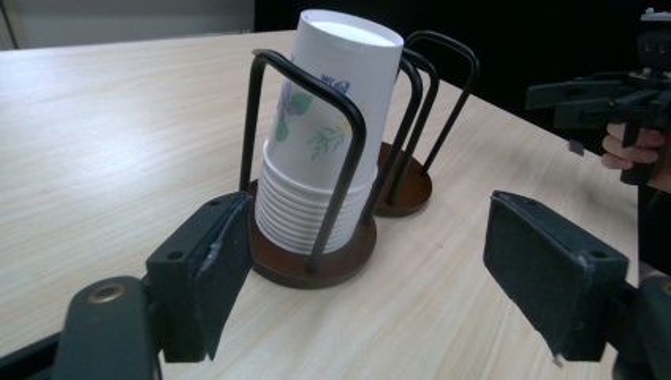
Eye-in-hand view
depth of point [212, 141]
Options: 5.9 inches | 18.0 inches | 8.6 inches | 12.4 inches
12.4 inches
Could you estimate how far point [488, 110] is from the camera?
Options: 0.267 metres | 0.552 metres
0.552 metres
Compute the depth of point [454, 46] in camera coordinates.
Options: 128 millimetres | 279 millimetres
279 millimetres
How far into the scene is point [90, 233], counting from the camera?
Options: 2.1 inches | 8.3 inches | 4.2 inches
8.3 inches
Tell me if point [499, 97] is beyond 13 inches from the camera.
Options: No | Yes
Yes
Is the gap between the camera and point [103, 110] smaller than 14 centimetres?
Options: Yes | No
No
